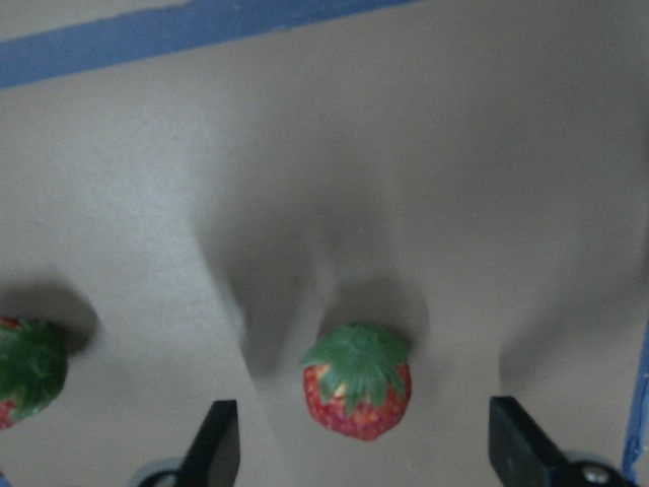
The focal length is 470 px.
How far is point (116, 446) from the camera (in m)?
0.172
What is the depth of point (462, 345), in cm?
14.8
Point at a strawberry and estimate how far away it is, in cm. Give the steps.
Position in the image: (357, 372)
Opposite edges: (348, 323), (365, 441)
Size in the image = √((365 - 348)² + (441 - 323)²) = 119 px
True size ≈ 3.2 cm
Depth = focal length × true size / size in the image = 470 × 3.2 / 119 = 12.6 cm
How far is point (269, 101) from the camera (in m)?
0.113
